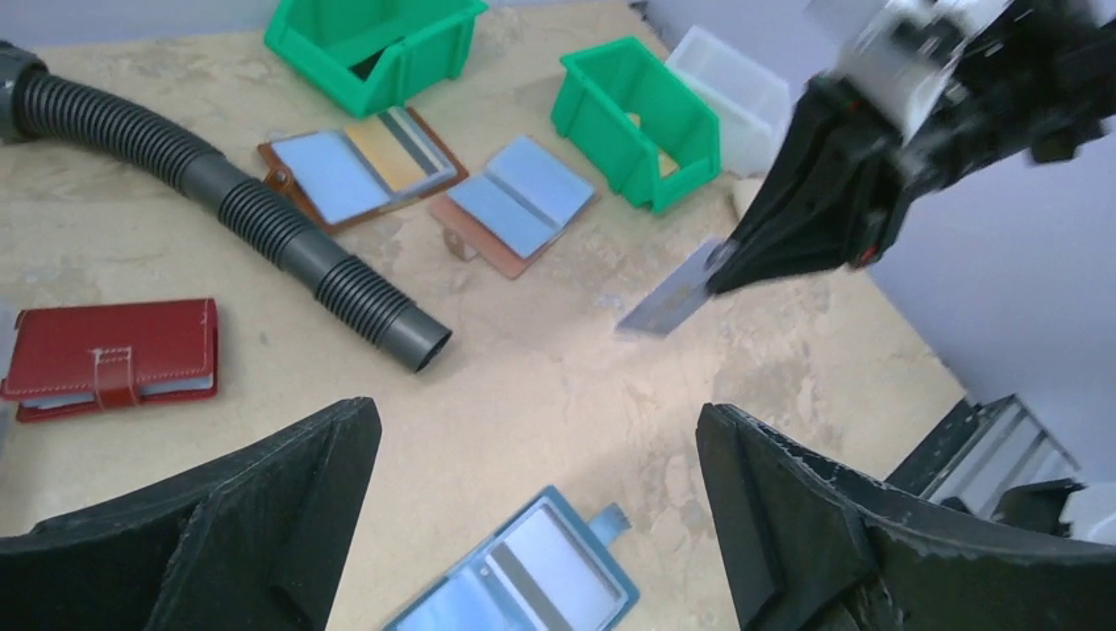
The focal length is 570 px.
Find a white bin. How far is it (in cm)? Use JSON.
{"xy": [757, 86], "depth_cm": 71.7}
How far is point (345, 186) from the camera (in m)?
0.495
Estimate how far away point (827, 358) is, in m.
0.603
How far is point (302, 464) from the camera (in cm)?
10.3
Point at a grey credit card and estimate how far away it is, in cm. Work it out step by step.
Pixel: (679, 296)
Edges: (640, 333), (729, 249)
Apparent size = √((729 − 640)² + (333 − 249)²) = 122 px
True size ≈ 7.9 cm
Depth = focal length × true size ÷ apparent size = 570 × 7.9 ÷ 122 = 36.9 cm
